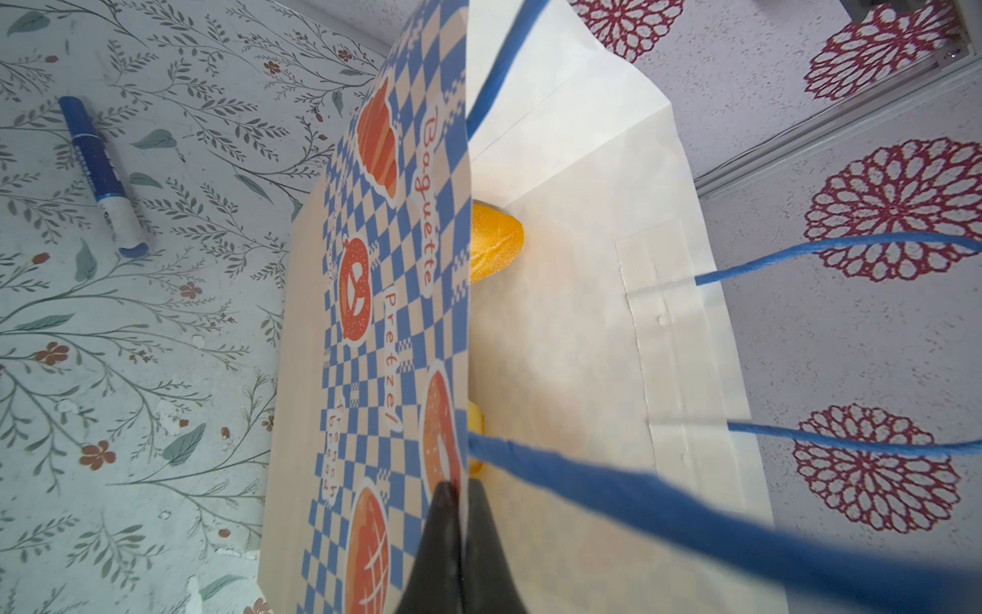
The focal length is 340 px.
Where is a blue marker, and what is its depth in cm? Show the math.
Pixel: (104, 182)
Edges: (67, 96), (138, 257)
Apparent size = √((138 - 67)² + (257 - 96)²) = 176 px
Actual size ≈ 13.7 cm
Distance from the camera = focal length × actual size / apparent size = 340 × 13.7 / 176 = 26.5 cm
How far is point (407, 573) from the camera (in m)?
0.10
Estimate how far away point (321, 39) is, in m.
0.42
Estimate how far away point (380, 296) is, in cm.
13.2
